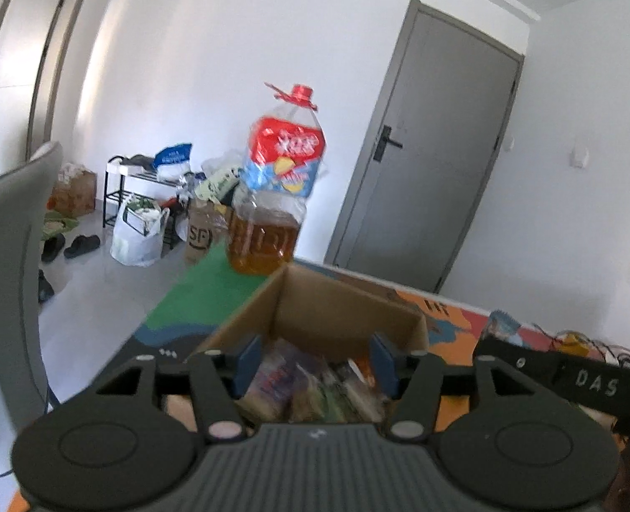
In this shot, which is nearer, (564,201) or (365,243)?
(564,201)

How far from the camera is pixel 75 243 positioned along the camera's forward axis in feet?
4.775

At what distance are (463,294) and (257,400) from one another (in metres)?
1.865

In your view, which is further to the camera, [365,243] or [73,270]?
[365,243]

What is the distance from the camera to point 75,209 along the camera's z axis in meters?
1.791

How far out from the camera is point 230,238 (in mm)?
457

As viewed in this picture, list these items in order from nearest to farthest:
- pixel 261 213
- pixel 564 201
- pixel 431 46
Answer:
pixel 261 213
pixel 564 201
pixel 431 46

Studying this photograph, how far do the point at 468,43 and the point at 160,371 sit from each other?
87.58 inches

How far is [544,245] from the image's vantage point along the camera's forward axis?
1.142 metres

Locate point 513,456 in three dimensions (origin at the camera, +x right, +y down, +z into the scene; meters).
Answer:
(0.040, 0.039, 0.042)

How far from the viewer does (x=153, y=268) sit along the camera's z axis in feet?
5.329

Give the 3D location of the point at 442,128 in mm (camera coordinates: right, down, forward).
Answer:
(792, -800, 1710)

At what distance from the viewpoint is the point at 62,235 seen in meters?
1.478

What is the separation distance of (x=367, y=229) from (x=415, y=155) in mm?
575

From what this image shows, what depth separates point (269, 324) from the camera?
0.317 meters

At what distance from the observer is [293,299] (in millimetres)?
323

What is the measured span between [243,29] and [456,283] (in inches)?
84.41
